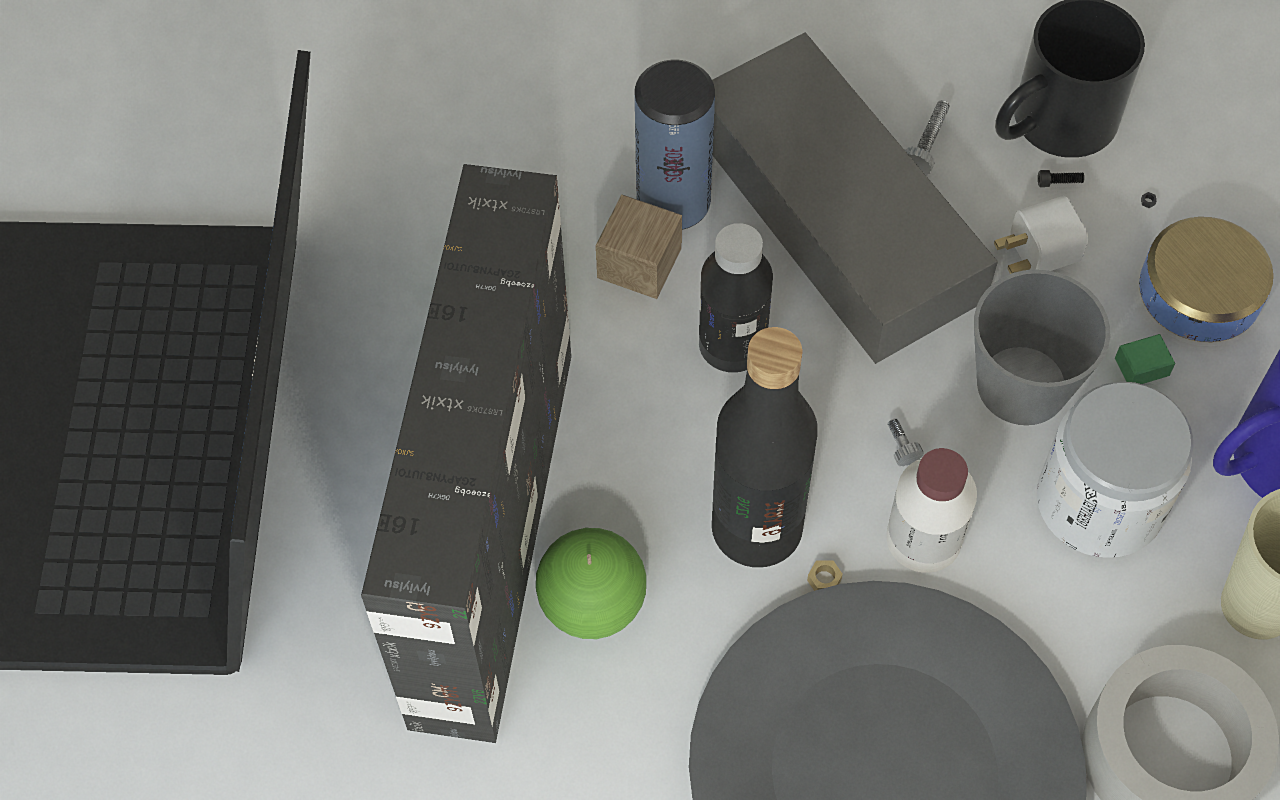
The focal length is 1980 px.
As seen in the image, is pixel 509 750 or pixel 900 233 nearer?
pixel 509 750

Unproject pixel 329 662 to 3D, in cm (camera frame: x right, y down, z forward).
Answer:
(-19.7, 16.6, 125.4)

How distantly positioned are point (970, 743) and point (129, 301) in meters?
0.640

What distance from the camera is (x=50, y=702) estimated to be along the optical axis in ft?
4.077

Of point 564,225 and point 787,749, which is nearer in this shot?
point 787,749

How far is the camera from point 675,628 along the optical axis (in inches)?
49.70

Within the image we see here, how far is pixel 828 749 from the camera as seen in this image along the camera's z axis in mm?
1219

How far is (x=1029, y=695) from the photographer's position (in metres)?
1.225

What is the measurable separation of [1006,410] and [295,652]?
1.607 feet

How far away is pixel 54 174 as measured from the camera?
1.434 m

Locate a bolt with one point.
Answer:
(929,138)

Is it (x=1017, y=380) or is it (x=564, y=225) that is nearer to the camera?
(x=1017, y=380)

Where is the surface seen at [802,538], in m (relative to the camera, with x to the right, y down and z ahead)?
(0.106, 0.090, 1.291)

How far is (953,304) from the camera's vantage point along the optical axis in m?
1.346

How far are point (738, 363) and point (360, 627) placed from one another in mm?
308

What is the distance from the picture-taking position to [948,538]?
4.051ft

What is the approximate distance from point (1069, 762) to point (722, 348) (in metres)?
0.349

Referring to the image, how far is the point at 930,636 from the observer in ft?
4.090
